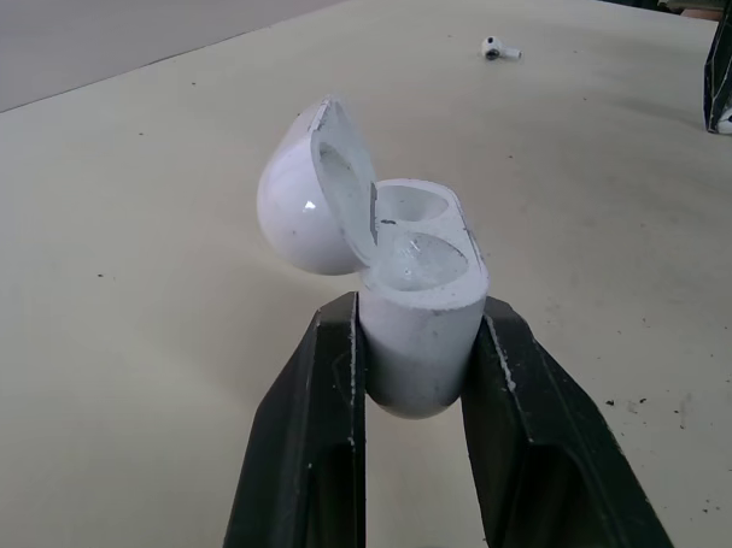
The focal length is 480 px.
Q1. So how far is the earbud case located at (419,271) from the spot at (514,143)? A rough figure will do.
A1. 19 centimeters.

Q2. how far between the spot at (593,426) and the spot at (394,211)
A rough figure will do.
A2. 5 centimeters.

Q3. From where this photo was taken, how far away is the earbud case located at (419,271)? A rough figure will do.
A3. 7 centimeters.

